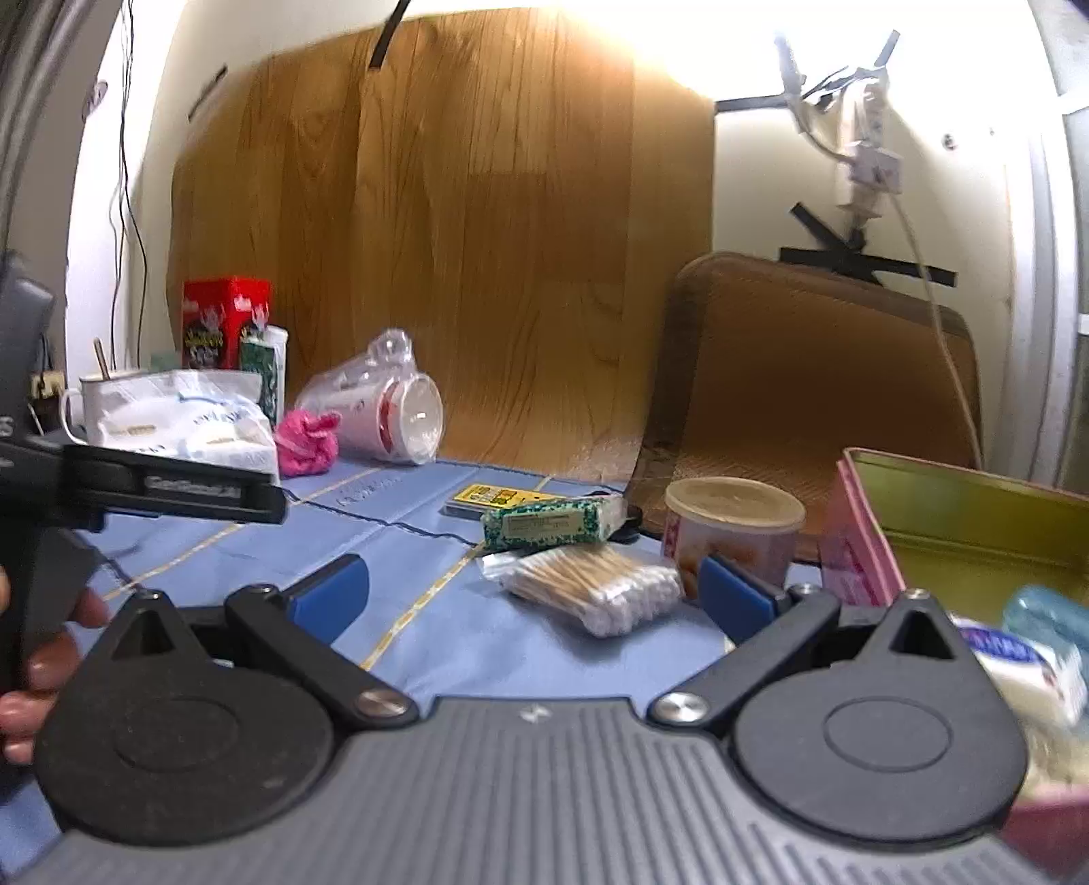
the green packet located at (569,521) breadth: 2.6 centimetres
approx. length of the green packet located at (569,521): 8.9 centimetres
